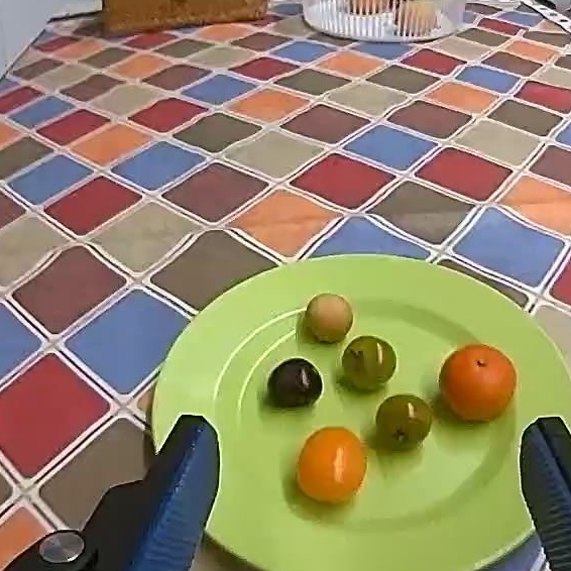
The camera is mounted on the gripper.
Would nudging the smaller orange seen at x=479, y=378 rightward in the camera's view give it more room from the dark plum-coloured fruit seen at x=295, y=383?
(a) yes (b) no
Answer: a
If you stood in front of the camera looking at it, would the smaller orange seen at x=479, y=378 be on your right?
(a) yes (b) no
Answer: b
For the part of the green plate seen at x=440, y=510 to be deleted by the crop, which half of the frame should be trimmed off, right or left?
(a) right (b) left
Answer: a
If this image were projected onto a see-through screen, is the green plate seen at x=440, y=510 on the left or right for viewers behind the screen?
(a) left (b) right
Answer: a
